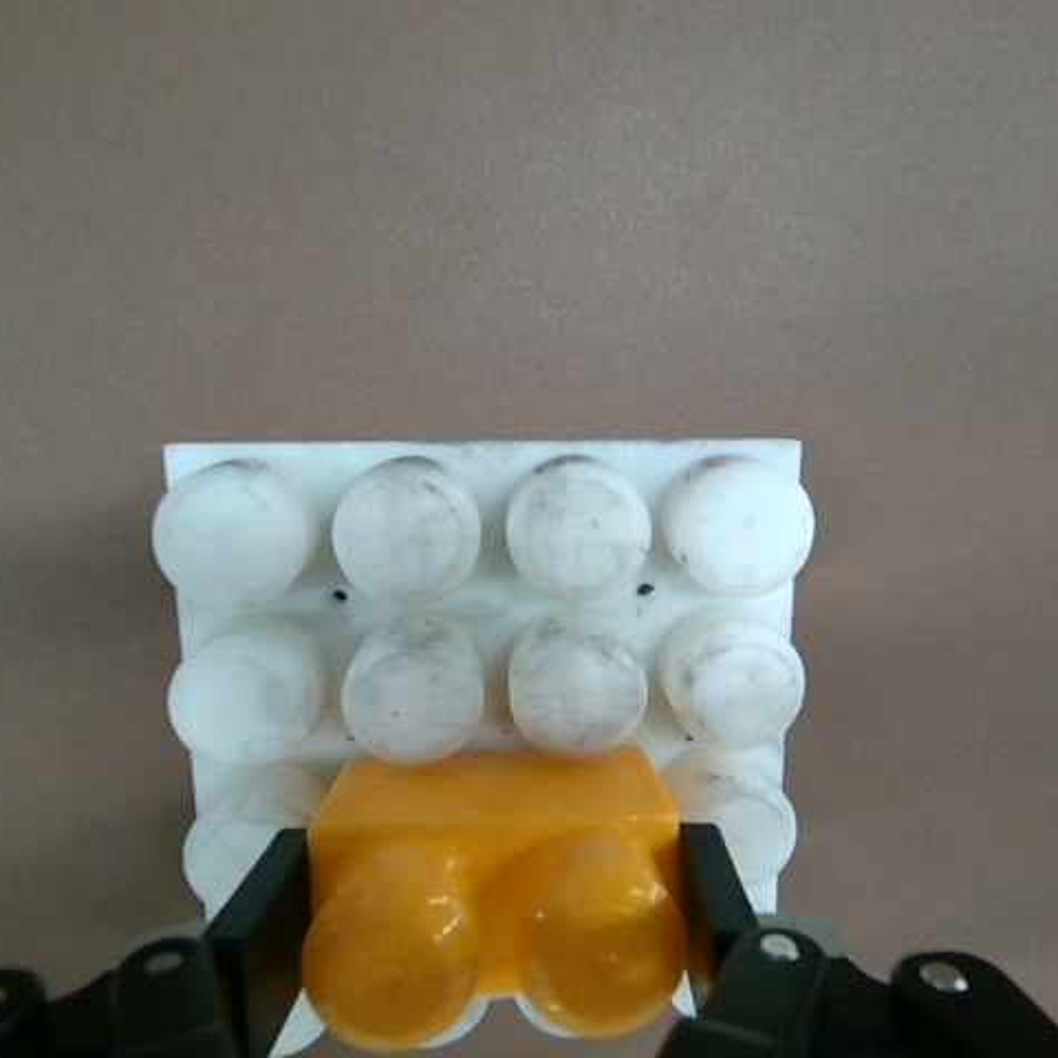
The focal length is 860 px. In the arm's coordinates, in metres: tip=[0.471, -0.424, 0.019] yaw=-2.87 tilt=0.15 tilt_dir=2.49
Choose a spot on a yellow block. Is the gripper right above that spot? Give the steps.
Yellow block: pixel (516, 871)
Spot straight below the gripper: (502, 861)
Offset right in the image ≈ 0.002 m
Offset up in the image ≈ 0.012 m
Image right, in the arm's axes = (cos(yaw), sin(yaw)) = (cos(-2.87), sin(-2.87)) = (-0.963, -0.268)
Image up, in the arm's axes = (-sin(yaw), cos(yaw)) = (0.268, -0.963)
Move = offset right * image right + offset up * image up = 0.002 * (-0.963, -0.268) + 0.012 * (0.268, -0.963) = (0.001, -0.012) m
Goal = tip + move = (0.471, -0.424) + (0.001, -0.012) = (0.472, -0.436) m
Distance to move = sqrt(0.001^2 + (-0.012)^2) = 0.012 m
Lined up (within 0.02 m)? 0.012 < 0.02, so yes
